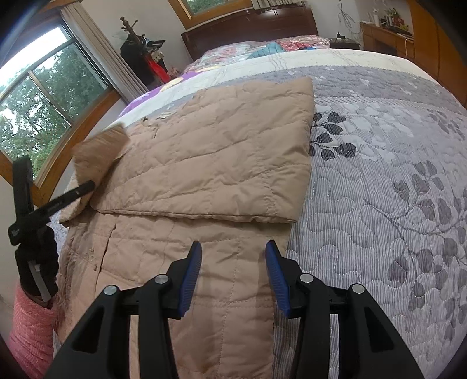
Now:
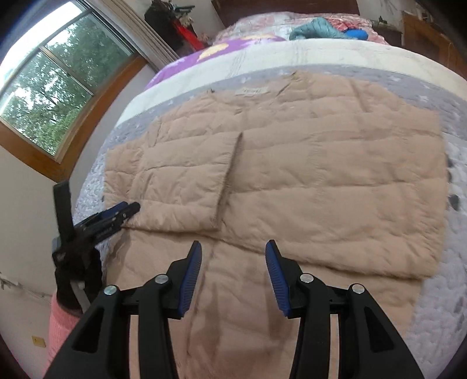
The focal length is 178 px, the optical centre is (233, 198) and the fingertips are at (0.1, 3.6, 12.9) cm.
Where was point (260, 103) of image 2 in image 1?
[168, 121]
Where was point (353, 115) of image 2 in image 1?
[218, 109]
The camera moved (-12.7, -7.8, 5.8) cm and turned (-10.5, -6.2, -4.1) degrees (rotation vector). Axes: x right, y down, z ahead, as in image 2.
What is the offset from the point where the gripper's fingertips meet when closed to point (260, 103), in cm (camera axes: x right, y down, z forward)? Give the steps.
Match in image 1: (168, 121)
Lens distortion: too large to triangulate
Depth by eye ≈ 24.0 cm
Right of the camera ≈ 4.1 cm
Down from the camera ≈ -14.5 cm
Offset = (right, down, depth) − fingertips = (4.1, -14.5, 24.0) − (0.1, 3.6, 12.9) = (4.0, -18.1, 11.1) cm
Would the fingertips close on that exact spot? no
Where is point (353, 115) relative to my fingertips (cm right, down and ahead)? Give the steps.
Match in image 1: (218, 109)
Lens distortion: too large to triangulate
Depth by eye ≈ 15.8 cm
Right of the camera ≈ 14.1 cm
Down from the camera ≈ -9.8 cm
Offset = (right, down, depth) − fingertips = (14.1, -9.8, 15.8) − (0.1, 3.6, 12.9) = (14.0, -13.4, 2.9) cm
Would the fingertips close on that exact spot? no
